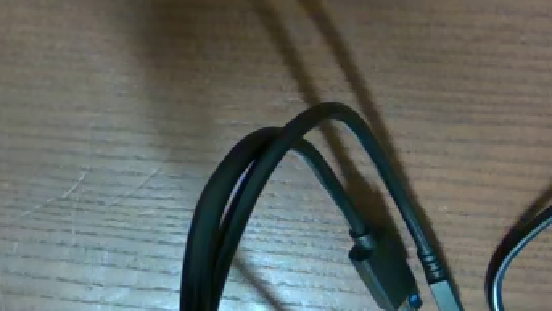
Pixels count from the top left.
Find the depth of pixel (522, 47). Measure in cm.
17.6
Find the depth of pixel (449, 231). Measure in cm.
18.5
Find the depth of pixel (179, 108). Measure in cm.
16.6
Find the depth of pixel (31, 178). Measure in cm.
16.4
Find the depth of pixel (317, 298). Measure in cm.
18.3
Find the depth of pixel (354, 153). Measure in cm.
17.6
